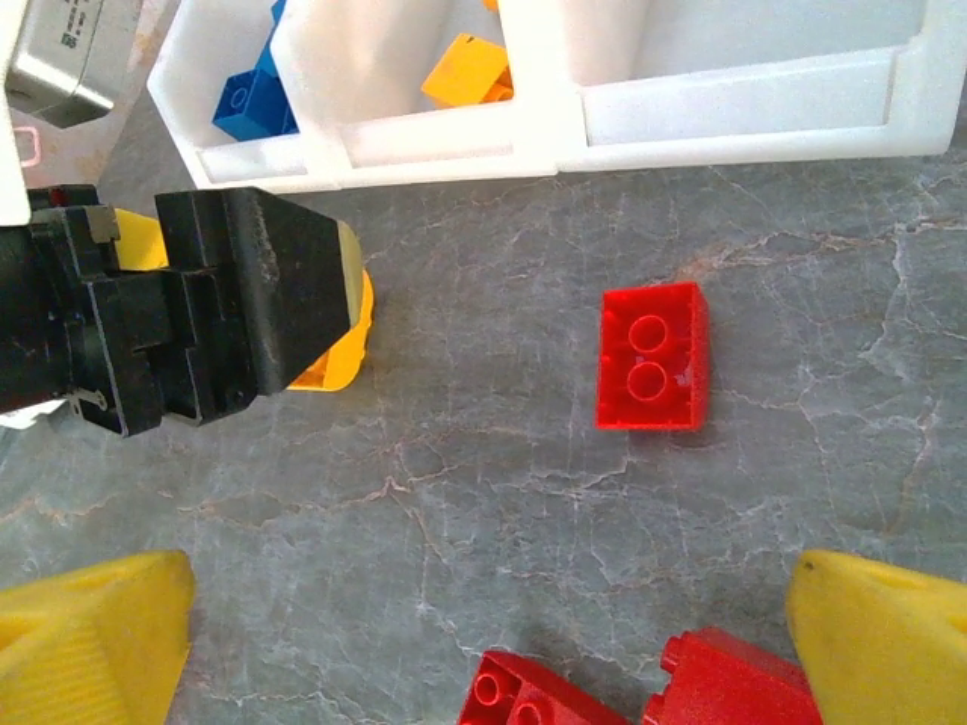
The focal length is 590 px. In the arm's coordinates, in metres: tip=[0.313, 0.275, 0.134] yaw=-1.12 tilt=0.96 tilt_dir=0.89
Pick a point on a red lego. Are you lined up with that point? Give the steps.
Red lego: at (653, 370)
Spot straight below the gripper: (683, 585)
Gap right in the picture ≈ 0.005 m (measured in the arm's xy plane; from this camera angle, the point appears left of the landing spot)
Gap up in the picture ≈ 0.064 m
Picture right, in the arm's axes = (cos(yaw), sin(yaw)) = (cos(-1.12), sin(-1.12)) = (0.436, -0.900)
Picture up, in the arm's axes = (-sin(yaw), cos(yaw)) = (0.900, 0.436)
Move = gap right × picture right + gap up × picture up = 0.005 × (0.436, -0.900) + 0.064 × (0.900, 0.436) = (0.060, 0.023) m
Target = tip + move = (0.313, 0.275) + (0.060, 0.023) = (0.373, 0.298) m
Length of the move = √(0.060² + 0.023²) = 0.064 m
Lined up (within 0.02 m)? 0.064 ≥ 0.02, so no
